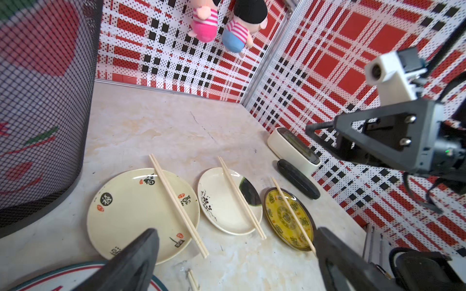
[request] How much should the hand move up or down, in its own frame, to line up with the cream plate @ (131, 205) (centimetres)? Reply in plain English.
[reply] For the arm to point straight at the cream plate @ (131, 205), its up/down shift in the gripper frame is 10.5cm down.
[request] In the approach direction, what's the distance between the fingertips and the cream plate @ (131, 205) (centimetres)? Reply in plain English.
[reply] The gripper's remaining advance to be level with the cream plate @ (131, 205) is 12.2cm.
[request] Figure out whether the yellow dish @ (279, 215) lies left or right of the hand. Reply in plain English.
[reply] Relative to the end effector, the yellow dish @ (279, 215) falls on the right.
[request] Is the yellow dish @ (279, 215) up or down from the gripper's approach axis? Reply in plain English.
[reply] For pointing at the yellow dish @ (279, 215), the required vertical shift in the gripper frame is down.
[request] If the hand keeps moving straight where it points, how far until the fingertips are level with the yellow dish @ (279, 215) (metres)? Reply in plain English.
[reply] Moving straight along its axis, the tool tip reaches the level of the yellow dish @ (279, 215) after 0.214m.
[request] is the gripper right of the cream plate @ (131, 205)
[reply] Yes
